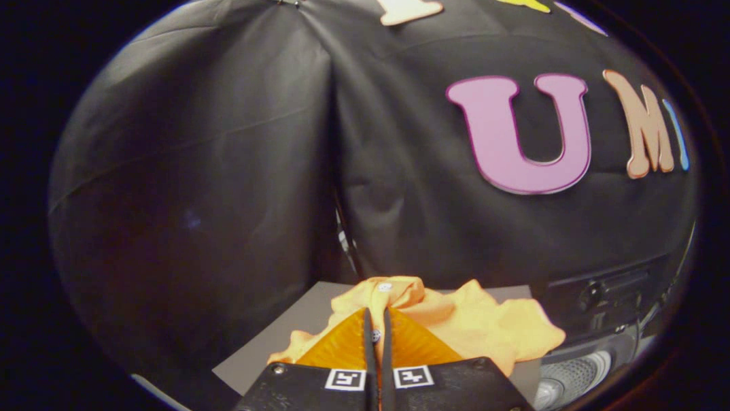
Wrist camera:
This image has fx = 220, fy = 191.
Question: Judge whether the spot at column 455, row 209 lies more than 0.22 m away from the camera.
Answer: yes

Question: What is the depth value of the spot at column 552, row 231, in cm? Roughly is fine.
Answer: I'd say 38 cm.

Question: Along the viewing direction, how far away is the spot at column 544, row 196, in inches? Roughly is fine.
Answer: Looks like 14 in.

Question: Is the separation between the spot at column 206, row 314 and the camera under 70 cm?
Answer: yes

